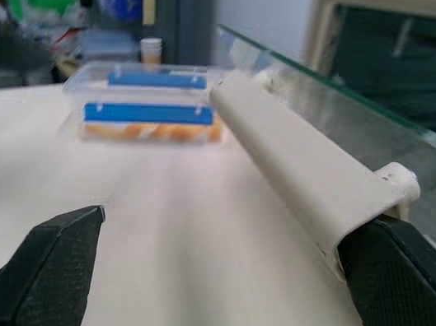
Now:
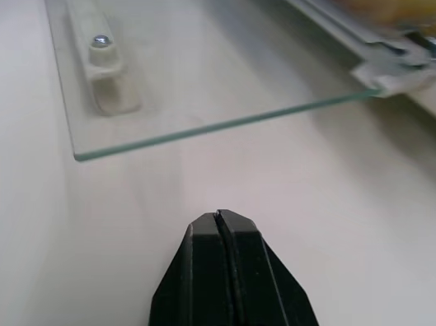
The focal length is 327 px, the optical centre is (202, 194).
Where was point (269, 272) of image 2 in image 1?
on the gripper
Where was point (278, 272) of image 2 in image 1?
on the gripper
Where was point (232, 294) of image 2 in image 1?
on the gripper
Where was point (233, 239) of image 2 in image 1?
on the gripper
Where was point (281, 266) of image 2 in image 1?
on the gripper
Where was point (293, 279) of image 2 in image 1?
on the gripper
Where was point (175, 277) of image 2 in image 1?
on the gripper
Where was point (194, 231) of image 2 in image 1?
on the gripper
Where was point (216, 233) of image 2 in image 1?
on the gripper
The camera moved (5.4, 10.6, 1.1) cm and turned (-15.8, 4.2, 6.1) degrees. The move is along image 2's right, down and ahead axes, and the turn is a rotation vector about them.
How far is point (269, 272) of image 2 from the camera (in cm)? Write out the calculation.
Match in image 1: it moves with the camera, so can't triangulate
Depth ≈ 6.5 cm
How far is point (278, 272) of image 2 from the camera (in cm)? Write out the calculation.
Match in image 1: it moves with the camera, so can't triangulate
Depth ≈ 6.7 cm
